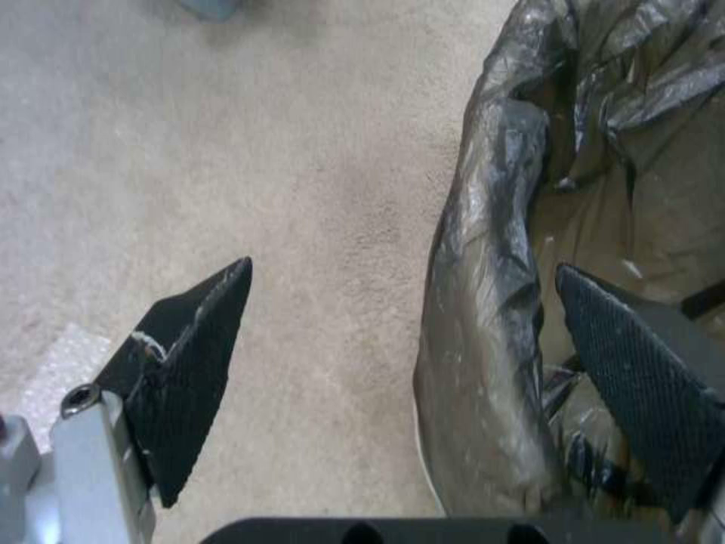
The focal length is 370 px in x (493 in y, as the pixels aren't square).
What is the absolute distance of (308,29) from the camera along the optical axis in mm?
492

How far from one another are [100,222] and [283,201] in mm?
185

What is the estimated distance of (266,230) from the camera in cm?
38.9

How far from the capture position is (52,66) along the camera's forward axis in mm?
441

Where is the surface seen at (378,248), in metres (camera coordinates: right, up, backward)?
(0.017, 0.023, -0.391)

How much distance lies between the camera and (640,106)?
20.8cm

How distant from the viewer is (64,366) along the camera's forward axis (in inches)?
12.97

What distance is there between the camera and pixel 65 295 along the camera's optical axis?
1.150 ft

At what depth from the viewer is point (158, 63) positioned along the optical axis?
45.5 cm

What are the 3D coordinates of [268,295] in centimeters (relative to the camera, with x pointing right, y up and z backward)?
(-9.2, -1.3, -36.5)

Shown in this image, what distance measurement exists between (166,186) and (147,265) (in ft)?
0.236

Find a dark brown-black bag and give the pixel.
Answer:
[491,302]

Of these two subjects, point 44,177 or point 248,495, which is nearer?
point 248,495

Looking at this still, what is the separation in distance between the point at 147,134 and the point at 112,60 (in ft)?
0.346

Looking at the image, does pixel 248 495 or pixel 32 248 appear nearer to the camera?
pixel 248 495

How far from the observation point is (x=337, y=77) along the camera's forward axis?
46.6 cm

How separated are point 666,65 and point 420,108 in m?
0.290

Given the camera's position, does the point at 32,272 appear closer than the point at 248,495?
No
